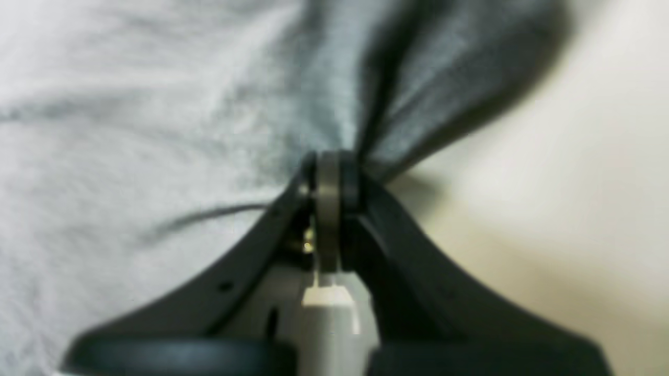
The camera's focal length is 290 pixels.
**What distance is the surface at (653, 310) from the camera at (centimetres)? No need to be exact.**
9 cm

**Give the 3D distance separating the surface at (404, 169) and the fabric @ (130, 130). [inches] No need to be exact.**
6 in

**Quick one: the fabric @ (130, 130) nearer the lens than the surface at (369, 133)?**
no

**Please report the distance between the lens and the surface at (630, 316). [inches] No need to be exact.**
4 in

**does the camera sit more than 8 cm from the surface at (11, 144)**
yes

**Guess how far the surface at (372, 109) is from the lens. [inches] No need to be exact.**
4 in

